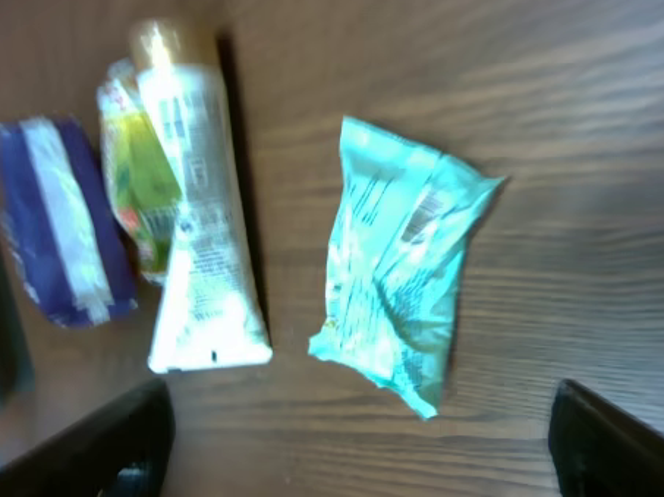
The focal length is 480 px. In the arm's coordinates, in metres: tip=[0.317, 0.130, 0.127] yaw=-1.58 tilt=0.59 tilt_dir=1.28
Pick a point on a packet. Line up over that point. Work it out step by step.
Packet: at (417, 197)
Where the gripper would land: (532, 237)
Error right in the picture ≈ -0.046 m
Error up in the picture ≈ 0.017 m
Picture right, in the arm's axes = (cos(yaw), sin(yaw)) = (cos(-1.58), sin(-1.58)) = (-0.009, -1.000)
Picture up, in the arm's axes = (-sin(yaw), cos(yaw)) = (1.000, -0.009)
Move = error right × picture right + error up × picture up = -0.046 × (-0.009, -1.000) + 0.017 × (1.000, -0.009) = (0.017, 0.046) m
Goal = tip + move = (0.317, 0.130) + (0.017, 0.046) = (0.334, 0.176) m
Distance to move = √(0.017² + 0.046²) = 0.049 m
Lined up already (within 0.02 m)? 0.049 ≥ 0.02, so no
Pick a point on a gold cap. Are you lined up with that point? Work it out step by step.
Gold cap: at (166, 43)
Where the gripper would land: (532, 237)
Error right in the picture ≈ -0.188 m
Error up in the picture ≈ 0.087 m
Picture right, in the arm's axes = (cos(yaw), sin(yaw)) = (cos(-1.58), sin(-1.58)) = (-0.009, -1.000)
Picture up, in the arm's axes = (-sin(yaw), cos(yaw)) = (1.000, -0.009)
Move = error right × picture right + error up × picture up = -0.188 × (-0.009, -1.000) + 0.087 × (1.000, -0.009) = (0.089, 0.187) m
Goal = tip + move = (0.317, 0.130) + (0.089, 0.187) = (0.406, 0.317) m
Distance to move = √(0.089² + 0.187²) = 0.207 m
Lined up (within 0.02 m)? 0.207 ≥ 0.02, so no
